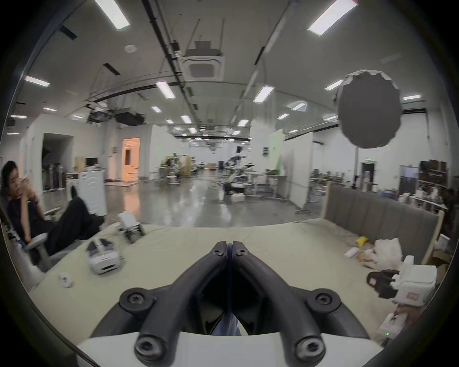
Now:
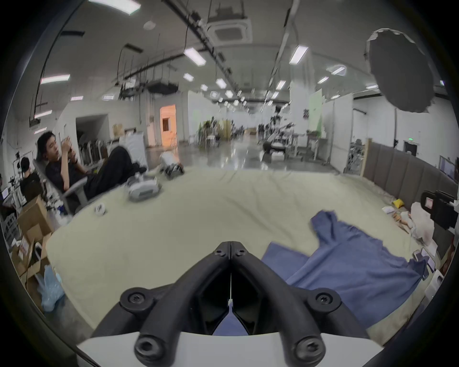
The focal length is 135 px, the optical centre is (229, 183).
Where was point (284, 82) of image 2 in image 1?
[246, 119]
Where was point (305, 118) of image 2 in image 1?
[265, 156]
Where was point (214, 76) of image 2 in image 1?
[180, 111]
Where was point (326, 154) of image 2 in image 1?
[285, 191]
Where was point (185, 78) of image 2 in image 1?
[153, 109]
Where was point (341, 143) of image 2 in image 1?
[301, 180]
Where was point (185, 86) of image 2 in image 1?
[152, 118]
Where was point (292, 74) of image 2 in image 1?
[254, 112]
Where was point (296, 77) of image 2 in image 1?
[258, 115]
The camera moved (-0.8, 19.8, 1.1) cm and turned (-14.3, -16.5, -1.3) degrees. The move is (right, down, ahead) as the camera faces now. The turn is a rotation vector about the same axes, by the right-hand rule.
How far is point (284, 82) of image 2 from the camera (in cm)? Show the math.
In image 1: (246, 119)
Lens distortion: too large to triangulate
Depth by eye ≈ 500.9 cm
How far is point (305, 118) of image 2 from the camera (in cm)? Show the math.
In image 1: (265, 156)
Lens distortion: too large to triangulate
Depth by eye ≈ 465.8 cm
